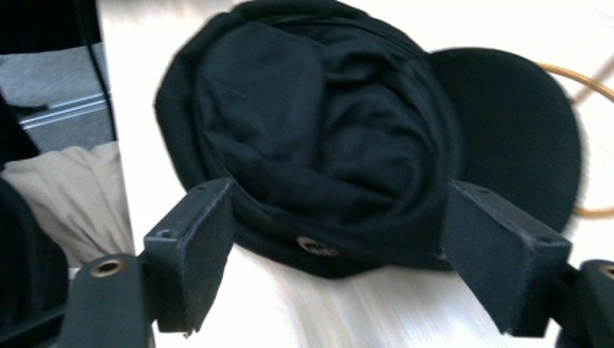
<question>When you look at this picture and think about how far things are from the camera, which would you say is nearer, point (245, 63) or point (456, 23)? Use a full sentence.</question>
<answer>Looking at point (245, 63) and point (456, 23), what sits nearer the lens is point (245, 63).</answer>
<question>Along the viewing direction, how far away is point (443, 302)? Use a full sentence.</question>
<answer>Point (443, 302) has a depth from the camera of 19.0 cm.</answer>
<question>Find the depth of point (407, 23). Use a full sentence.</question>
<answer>The scene depth at point (407, 23) is 33.4 cm.</answer>
